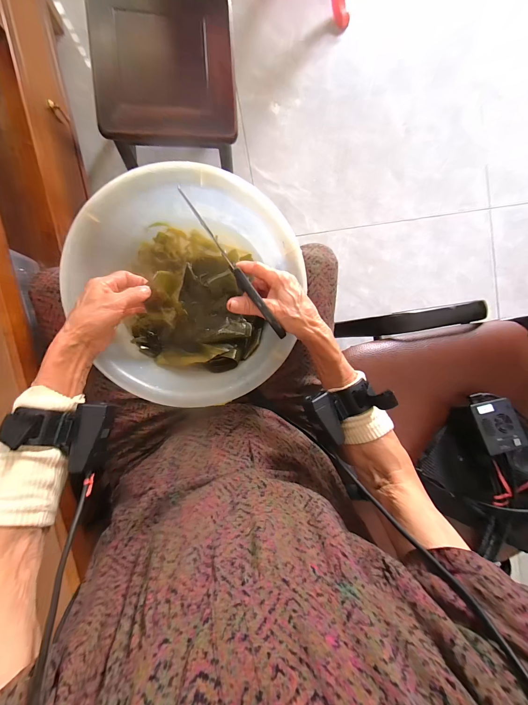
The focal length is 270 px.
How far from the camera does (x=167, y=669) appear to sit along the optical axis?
0.534 ft

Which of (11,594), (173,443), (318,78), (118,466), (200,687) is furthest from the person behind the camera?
(318,78)

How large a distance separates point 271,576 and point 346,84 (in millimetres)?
1187

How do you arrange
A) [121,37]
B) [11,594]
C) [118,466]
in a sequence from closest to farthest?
[11,594] → [118,466] → [121,37]

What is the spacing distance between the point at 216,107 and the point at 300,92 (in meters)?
0.436

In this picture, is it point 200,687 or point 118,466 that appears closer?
point 200,687

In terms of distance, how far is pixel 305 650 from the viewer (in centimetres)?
16.6

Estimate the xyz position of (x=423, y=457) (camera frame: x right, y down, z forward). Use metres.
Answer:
(0.270, 0.177, 0.458)

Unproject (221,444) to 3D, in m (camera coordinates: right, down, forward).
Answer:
(-0.057, 0.123, 0.364)

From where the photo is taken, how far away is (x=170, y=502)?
12.41 inches

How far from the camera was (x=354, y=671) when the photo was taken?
158mm

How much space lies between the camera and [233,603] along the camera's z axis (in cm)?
19.4

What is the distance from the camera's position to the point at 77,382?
1.032 feet

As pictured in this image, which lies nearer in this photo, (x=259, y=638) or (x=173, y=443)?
(x=259, y=638)

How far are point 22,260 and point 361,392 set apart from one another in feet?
2.030

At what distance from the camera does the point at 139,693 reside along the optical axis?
151 millimetres

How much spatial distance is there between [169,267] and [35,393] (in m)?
0.268

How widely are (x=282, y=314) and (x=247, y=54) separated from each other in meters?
0.944

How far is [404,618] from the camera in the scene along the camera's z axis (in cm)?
19.6

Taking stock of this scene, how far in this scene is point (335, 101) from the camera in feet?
2.711

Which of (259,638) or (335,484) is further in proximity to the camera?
(335,484)

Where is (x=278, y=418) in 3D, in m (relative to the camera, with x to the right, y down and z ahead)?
(0.023, 0.106, 0.434)

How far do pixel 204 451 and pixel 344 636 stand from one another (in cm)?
22.8
